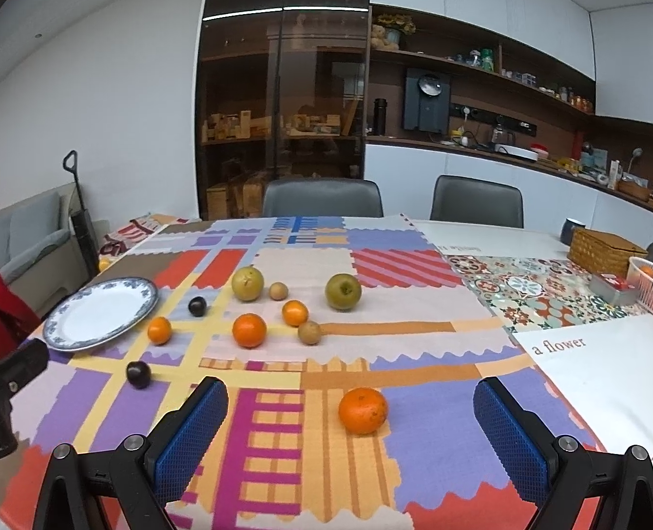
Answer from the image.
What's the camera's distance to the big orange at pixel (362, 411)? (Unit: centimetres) approximately 21.0 cm
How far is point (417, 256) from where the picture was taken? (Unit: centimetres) approximately 58.8 cm
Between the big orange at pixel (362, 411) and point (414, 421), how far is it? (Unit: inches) approximately 2.3 in
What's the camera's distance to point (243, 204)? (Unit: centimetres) approximately 154.8 cm
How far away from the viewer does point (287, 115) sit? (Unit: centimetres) approximately 137.3 cm
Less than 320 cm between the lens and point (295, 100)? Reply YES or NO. YES
